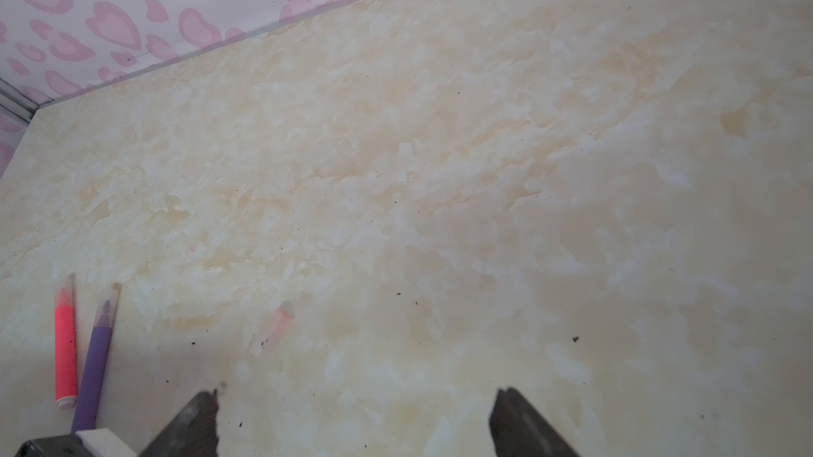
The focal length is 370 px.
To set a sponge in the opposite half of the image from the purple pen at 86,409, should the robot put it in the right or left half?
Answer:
right
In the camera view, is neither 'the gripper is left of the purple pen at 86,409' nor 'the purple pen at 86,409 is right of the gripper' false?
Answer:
no
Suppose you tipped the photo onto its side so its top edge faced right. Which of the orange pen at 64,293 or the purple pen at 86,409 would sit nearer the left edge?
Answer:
the purple pen
